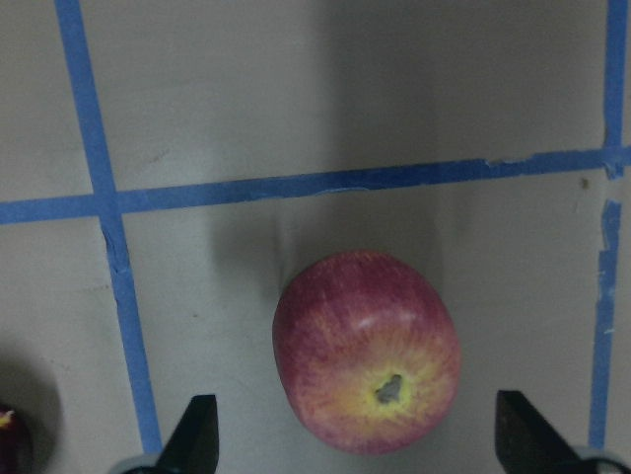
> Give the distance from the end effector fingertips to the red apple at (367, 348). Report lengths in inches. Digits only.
0.8
